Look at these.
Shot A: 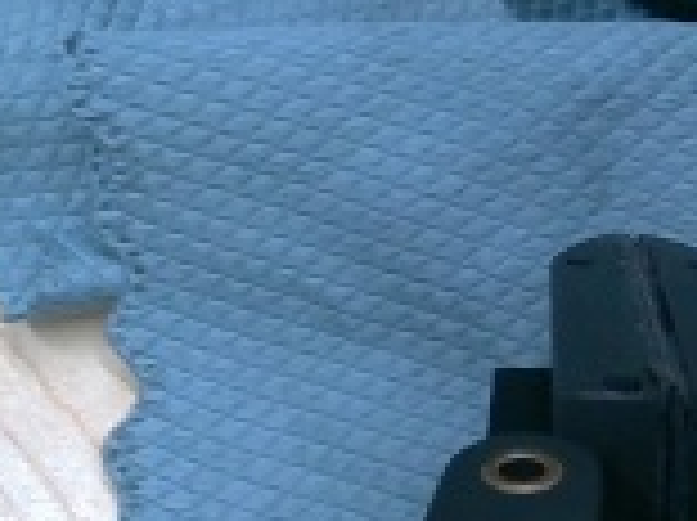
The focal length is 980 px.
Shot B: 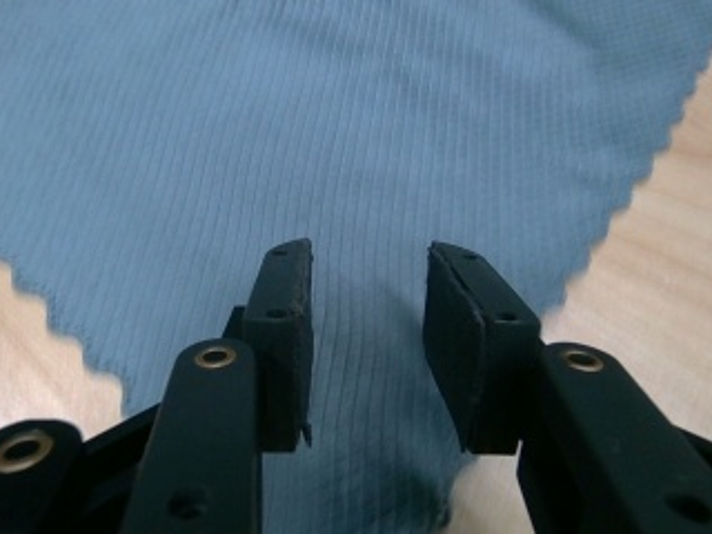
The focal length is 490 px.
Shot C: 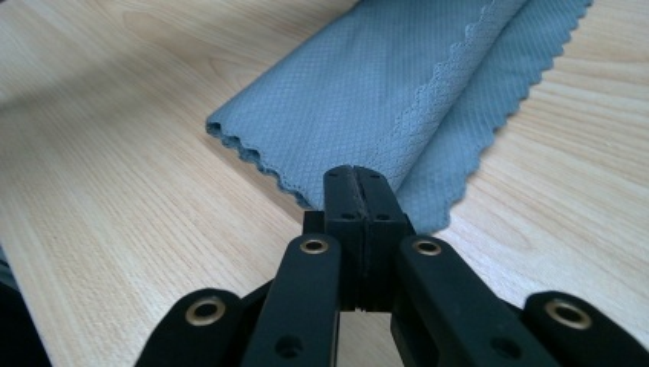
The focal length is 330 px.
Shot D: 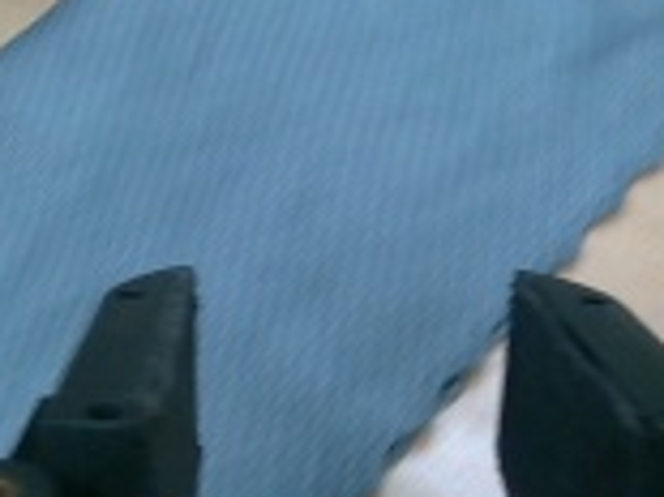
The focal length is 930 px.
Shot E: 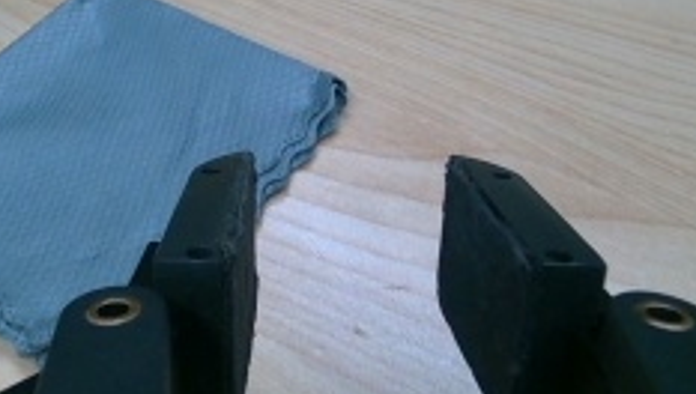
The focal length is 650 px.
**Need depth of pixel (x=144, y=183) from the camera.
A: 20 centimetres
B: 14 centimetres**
A: 20 centimetres

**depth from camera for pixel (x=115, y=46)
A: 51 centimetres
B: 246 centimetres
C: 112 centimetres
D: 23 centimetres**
D: 23 centimetres

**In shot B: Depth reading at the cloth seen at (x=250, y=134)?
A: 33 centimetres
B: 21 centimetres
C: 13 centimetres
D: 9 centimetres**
C: 13 centimetres

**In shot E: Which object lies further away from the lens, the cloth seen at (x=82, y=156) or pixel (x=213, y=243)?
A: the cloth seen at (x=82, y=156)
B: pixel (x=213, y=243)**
A: the cloth seen at (x=82, y=156)

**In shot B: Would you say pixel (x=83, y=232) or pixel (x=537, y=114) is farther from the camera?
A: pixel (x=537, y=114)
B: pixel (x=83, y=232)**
A: pixel (x=537, y=114)

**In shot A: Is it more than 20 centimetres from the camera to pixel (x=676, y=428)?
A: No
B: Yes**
A: No

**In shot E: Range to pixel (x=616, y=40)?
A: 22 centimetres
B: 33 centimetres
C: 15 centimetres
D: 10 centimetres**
A: 22 centimetres

